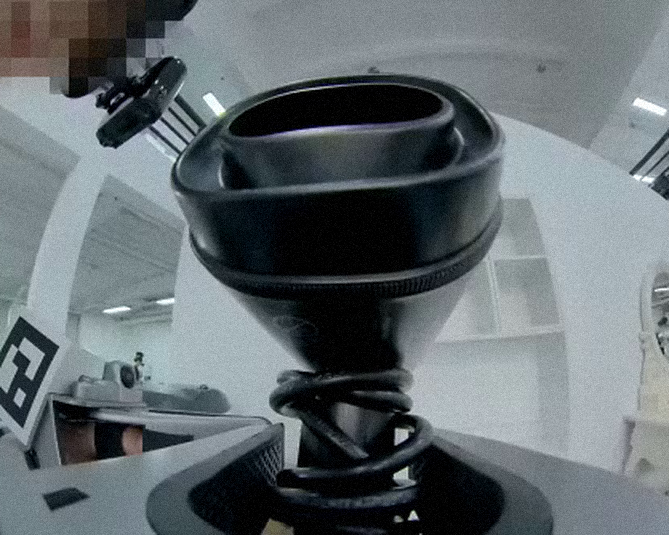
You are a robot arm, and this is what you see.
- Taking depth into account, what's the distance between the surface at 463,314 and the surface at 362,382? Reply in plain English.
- The distance of the surface at 463,314 from the surface at 362,382 is about 119.7 cm.
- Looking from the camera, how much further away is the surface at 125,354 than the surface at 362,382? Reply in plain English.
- The depth offset of the surface at 125,354 relative to the surface at 362,382 is 318.8 cm.
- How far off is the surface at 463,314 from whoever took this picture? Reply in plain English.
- The surface at 463,314 lies at roughly 108.4 cm from the camera.
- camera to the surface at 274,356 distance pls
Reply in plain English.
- The range from the camera to the surface at 274,356 is 130.7 cm.
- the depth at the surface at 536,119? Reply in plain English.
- The surface at 536,119 has a depth from the camera of 181.6 cm.
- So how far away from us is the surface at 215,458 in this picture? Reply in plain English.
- Seen from the camera, the surface at 215,458 lies at a depth of 5.9 cm.
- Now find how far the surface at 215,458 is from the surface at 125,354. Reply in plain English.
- The distance from the surface at 125,354 to the surface at 215,458 is 498.6 cm.
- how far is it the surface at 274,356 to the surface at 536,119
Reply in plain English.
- distance from the surface at 274,356 to the surface at 536,119 is roughly 311.3 cm
